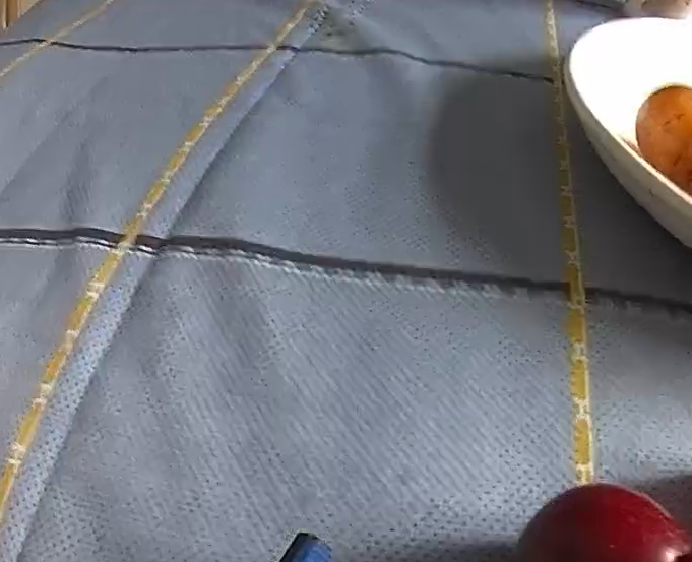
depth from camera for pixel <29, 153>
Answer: 0.267 m.
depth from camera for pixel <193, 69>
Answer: 0.318 m.
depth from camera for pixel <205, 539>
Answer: 0.141 m.
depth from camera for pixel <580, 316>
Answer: 0.185 m.
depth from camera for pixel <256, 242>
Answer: 0.214 m.
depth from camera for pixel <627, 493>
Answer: 0.109 m.
